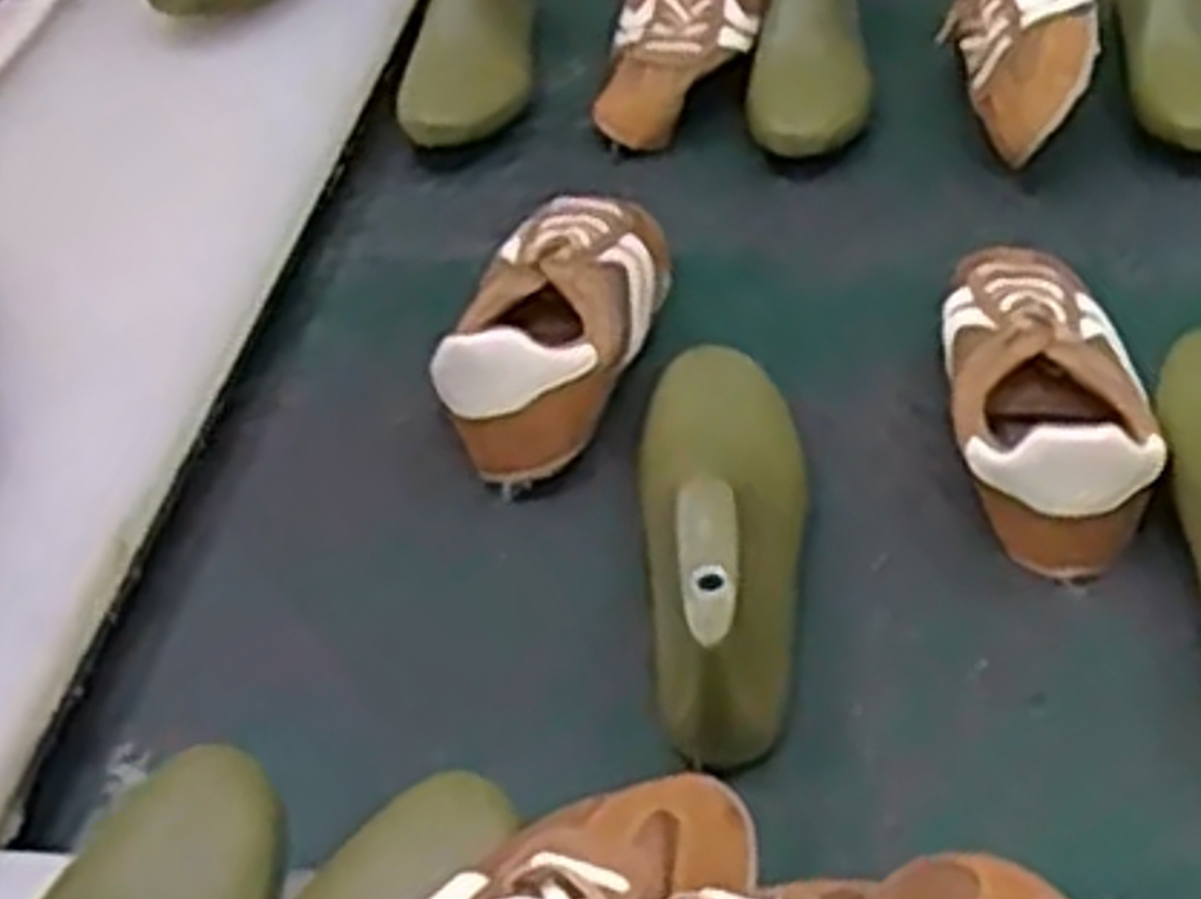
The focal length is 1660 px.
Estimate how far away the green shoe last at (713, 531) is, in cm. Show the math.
Endpoints: (721, 346), (721, 772)
True size ≈ 20.1 cm
Size in the image = 772 - 346 = 426 px
Depth = focal length * true size / size in the image = 1660 * 20.1 / 426 = 78.3 cm
